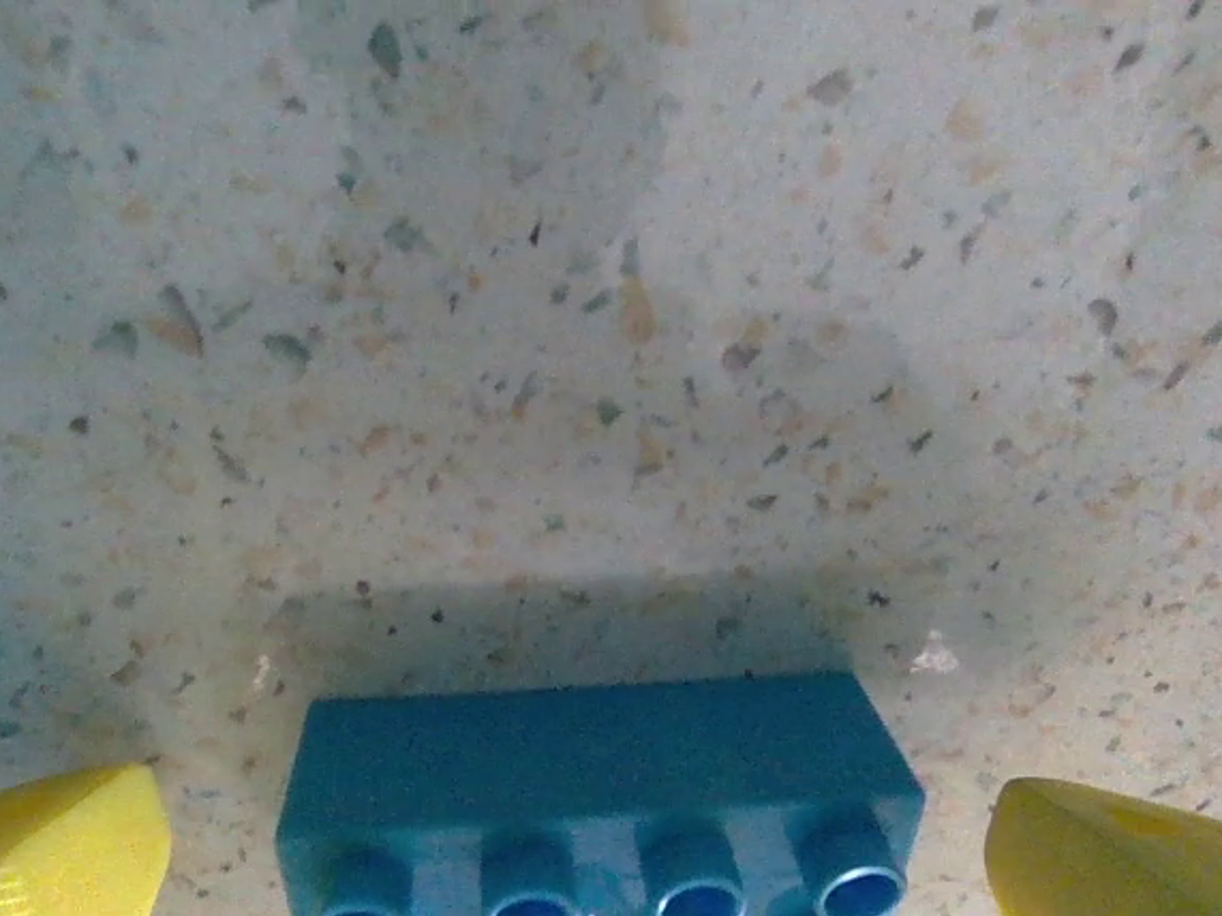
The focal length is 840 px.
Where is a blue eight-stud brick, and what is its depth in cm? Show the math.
Pixel: (596, 846)
Endpoints: (282, 872), (915, 842)
Size in pixels = √((915 − 282)² + (872 − 842)²) = 634 px
Real size ≈ 6.4 cm
Distance from the camera = focal length × real size ÷ size in pixels = 840 × 6.4 ÷ 634 = 8.5 cm
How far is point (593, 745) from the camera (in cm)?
8.8
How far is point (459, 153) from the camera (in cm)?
6.8
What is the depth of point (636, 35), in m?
0.065
